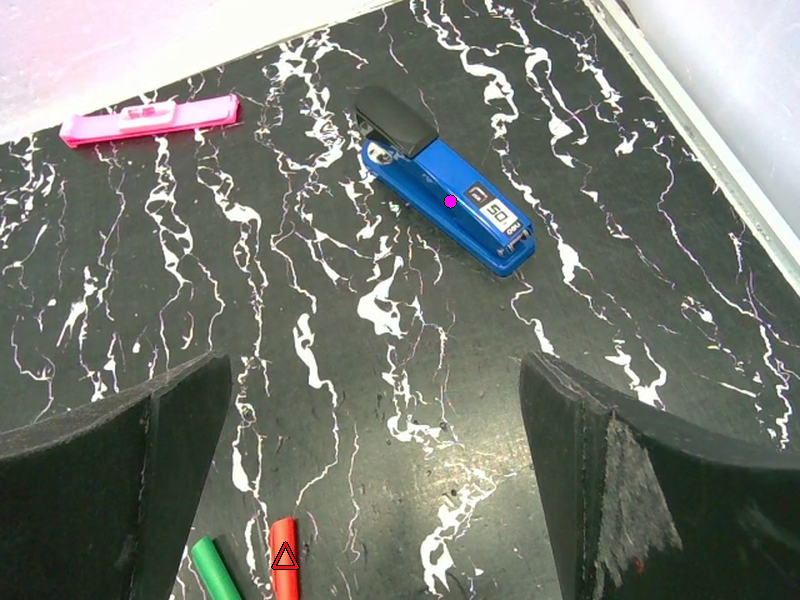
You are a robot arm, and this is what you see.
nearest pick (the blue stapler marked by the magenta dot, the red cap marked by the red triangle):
The red cap
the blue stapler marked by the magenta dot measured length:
149 millimeters
